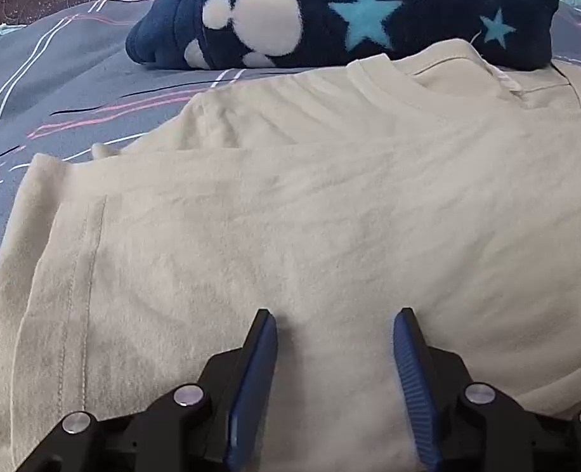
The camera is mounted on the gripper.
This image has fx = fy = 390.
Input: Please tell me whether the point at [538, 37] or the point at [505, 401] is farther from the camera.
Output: point at [538, 37]
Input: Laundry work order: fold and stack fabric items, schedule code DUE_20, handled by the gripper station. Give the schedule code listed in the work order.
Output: DUE_20
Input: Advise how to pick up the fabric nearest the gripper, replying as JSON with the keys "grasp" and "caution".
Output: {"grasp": "pinch a fold or a free edge between the fingers and lift slowly", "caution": "avoid catching the sheet underneath"}
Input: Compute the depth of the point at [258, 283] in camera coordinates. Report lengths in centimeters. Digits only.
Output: 13.0
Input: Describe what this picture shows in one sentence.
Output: A gripper with two blue fingers is positioned over a beige piece of fabric lying on a blue sheet with thin lines, with a navy star-patterned fabric item behind it.
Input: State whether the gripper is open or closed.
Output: It is open.
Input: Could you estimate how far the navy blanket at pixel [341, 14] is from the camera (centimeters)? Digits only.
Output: 25.4
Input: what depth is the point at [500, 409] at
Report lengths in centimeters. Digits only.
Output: 6.7
